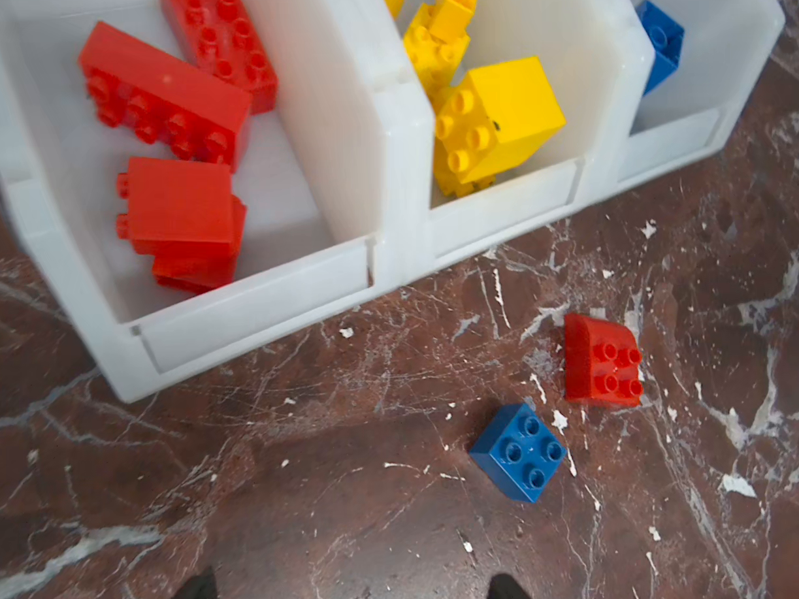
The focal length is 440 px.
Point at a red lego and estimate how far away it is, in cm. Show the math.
Pixel: (151, 93)
Opposite edges: (143, 140), (182, 61)
Size in the image = √((182 - 143)² + (140 - 61)²) = 88 px
Actual size ≈ 3.5 cm
Distance = focal length × actual size / size in the image = 440 × 3.5 / 88 = 17.5 cm
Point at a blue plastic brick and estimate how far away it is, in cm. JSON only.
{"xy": [517, 453], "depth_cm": 20.7}
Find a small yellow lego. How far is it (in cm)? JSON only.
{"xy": [499, 117], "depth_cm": 18.1}
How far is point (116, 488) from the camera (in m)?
0.178
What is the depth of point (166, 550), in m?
0.179
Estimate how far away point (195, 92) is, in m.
0.181
